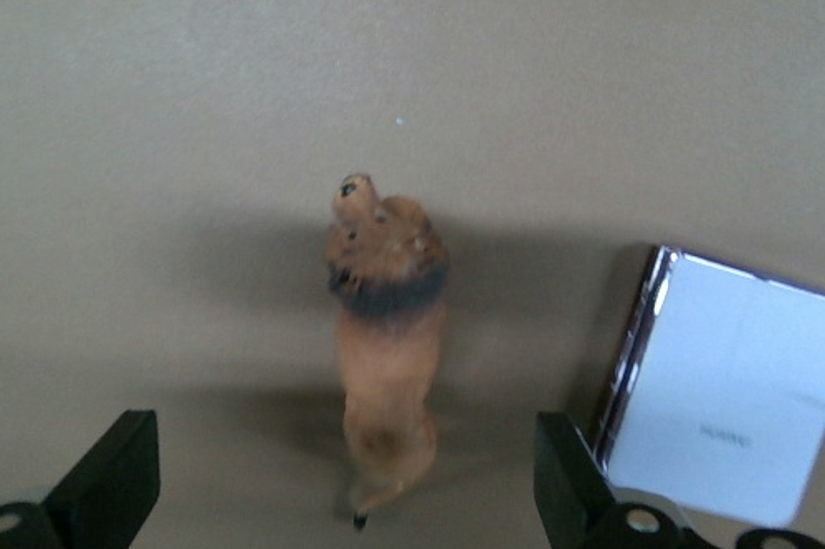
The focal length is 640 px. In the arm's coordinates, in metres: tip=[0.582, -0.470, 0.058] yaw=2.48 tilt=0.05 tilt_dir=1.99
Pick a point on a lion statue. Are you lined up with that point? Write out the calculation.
Lion statue: at (384, 351)
Spot straight below the gripper: (349, 399)
Error right in the picture: about 0.011 m
Error up in the picture: about 0.017 m
Picture right, in the arm's axes = (cos(yaw), sin(yaw)) = (cos(2.48), sin(2.48)) = (-0.789, 0.614)
Picture up, in the arm's axes = (-sin(yaw), cos(yaw)) = (-0.614, -0.789)
Move = error right * picture right + error up * picture up = 0.011 * (-0.789, 0.614) + 0.017 * (-0.614, -0.789) = (-0.019, -0.007) m
New position = tip + move = (0.582, -0.470) + (-0.019, -0.007) = (0.563, -0.477) m
Distance to move = sqrt((-0.019)^2 + (-0.007)^2) = 0.02025 m
Lined up (within 0.02 m)? 0.02025 >= 0.02, so no
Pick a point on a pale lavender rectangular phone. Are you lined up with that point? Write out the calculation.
Pale lavender rectangular phone: at (728, 386)
Spot straight below the gripper: (349, 399)
Error right in the picture: about 0.135 m
Error up in the picture: about -0.020 m, after correcting for the viewing angle (in raw pixels, the point is above the landing spot)
Picture right, in the arm's axes = (cos(yaw), sin(yaw)) = (cos(2.48), sin(2.48)) = (-0.789, 0.614)
Picture up, in the arm's axes = (-sin(yaw), cos(yaw)) = (-0.614, -0.789)
Move = error right * picture right + error up * picture up = 0.135 * (-0.789, 0.614) + (-0.020) * (-0.614, -0.789) = (-0.094, 0.099) m
New position = tip + move = (0.582, -0.470) + (-0.094, 0.099) = (0.488, -0.371) m
Distance to move = sqrt((-0.094)^2 + 0.099^2) = 0.137 m
Lined up (within 0.02 m)? 0.137 >= 0.02, so no
